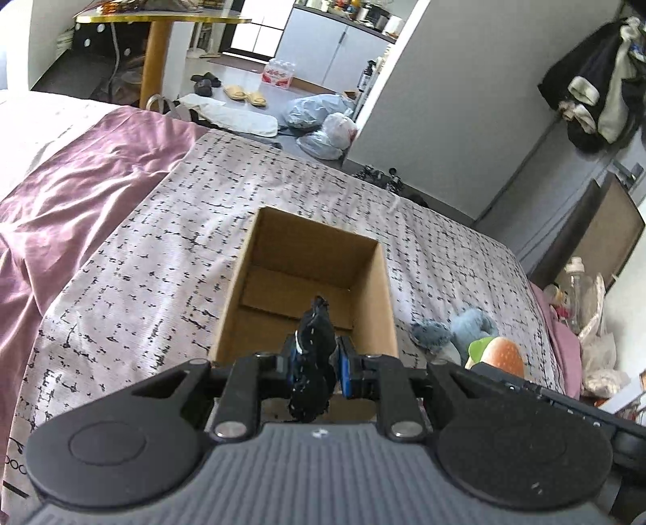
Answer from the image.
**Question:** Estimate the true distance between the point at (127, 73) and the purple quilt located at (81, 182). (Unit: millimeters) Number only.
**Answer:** 1193

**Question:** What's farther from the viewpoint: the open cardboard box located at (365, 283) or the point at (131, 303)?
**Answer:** open cardboard box located at (365, 283)

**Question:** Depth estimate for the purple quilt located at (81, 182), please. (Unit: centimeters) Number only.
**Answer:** 36.4

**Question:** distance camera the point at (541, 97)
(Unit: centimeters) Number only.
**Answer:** 102.8

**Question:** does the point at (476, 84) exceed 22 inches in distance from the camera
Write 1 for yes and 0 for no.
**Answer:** 1

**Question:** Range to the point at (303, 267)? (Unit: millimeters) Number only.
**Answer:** 379

